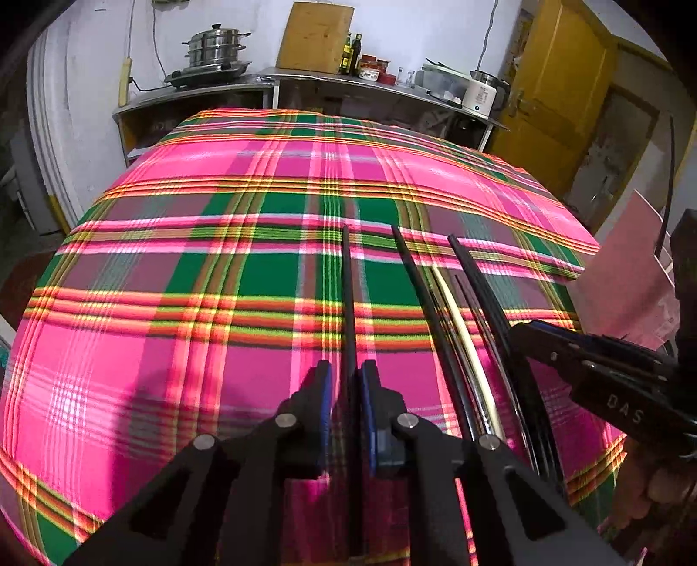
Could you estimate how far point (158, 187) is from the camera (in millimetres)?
197

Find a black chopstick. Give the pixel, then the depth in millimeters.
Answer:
[418,283], 170 millimeters

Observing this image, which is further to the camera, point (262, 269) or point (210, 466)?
point (262, 269)

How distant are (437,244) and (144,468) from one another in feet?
0.788

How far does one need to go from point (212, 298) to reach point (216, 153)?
213 millimetres

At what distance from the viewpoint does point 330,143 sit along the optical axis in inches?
11.84

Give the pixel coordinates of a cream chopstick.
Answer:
[453,314]

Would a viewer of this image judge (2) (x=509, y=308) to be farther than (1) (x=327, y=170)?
No

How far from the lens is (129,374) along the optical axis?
0.102 m

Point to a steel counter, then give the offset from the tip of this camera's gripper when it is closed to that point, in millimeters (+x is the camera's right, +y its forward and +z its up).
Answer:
(309, 74), offset (-150, 708, 996)

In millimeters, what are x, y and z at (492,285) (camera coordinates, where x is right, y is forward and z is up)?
(114, 186, 11)

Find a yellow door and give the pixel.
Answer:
(562,87)

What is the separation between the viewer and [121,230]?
0.158 metres

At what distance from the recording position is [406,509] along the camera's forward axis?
90mm

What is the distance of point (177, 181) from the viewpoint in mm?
207

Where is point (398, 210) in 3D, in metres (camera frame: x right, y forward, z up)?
(0.046, 0.217, 0.075)

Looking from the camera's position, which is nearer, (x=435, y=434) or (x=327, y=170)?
(x=435, y=434)

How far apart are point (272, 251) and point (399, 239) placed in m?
0.093

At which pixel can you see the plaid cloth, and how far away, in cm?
(218,261), 15.6 cm

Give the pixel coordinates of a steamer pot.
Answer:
(216, 48)

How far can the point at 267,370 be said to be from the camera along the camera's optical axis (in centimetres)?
12.2

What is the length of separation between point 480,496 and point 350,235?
0.173 meters

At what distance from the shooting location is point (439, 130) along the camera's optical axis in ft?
4.107
